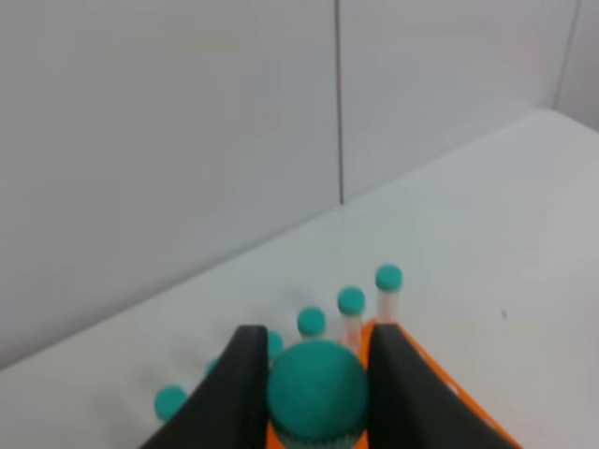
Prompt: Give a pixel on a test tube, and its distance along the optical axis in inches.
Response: (316, 393), 4.3 inches

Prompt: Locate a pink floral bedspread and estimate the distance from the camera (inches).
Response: not in view

